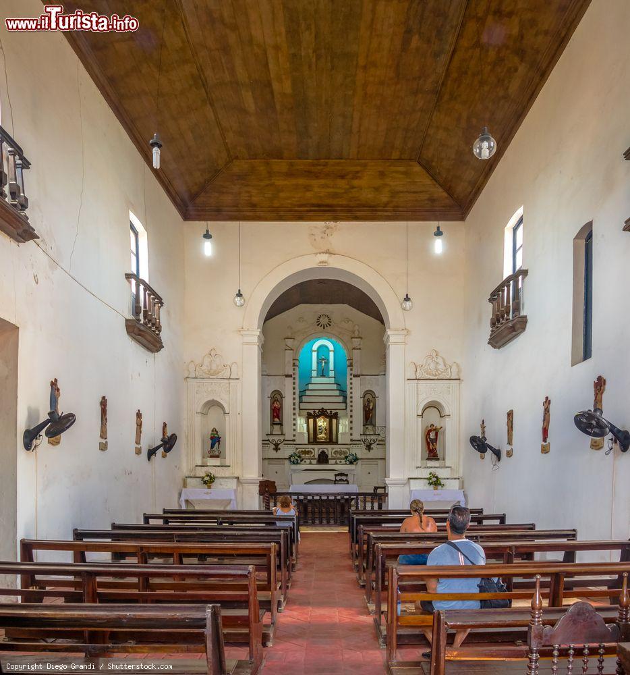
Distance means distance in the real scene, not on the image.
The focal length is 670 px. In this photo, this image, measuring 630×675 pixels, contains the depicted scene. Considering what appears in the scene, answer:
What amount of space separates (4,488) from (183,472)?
867cm

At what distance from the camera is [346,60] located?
1116 cm

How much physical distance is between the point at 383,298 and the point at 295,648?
1097cm

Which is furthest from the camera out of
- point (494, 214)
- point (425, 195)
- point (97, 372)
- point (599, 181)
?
point (425, 195)

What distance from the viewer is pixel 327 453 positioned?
80.2 feet

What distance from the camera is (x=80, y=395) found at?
920cm

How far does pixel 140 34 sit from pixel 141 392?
20.0ft

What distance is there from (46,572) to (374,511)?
6.71 meters

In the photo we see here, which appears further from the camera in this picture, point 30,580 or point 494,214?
point 494,214

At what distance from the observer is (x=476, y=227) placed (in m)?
15.0

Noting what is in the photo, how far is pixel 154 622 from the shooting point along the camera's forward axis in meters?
3.59

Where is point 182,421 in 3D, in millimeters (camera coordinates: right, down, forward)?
(-3138, 1989, 15797)

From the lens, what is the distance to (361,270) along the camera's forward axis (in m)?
16.4

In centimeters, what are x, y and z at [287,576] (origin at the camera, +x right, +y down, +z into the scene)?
(-37, 317, 884)

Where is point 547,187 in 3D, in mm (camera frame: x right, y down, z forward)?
(3502, -2262, 10055)

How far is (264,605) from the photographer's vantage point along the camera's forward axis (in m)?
6.21

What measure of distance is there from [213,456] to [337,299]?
10.2m

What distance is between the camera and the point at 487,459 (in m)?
13.3

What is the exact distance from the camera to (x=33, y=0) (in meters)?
8.03

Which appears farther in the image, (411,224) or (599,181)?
(411,224)

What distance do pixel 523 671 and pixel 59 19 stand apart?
857 centimetres

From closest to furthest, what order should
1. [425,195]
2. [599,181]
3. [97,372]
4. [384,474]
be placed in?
[599,181]
[97,372]
[425,195]
[384,474]

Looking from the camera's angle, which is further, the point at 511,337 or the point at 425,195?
the point at 425,195
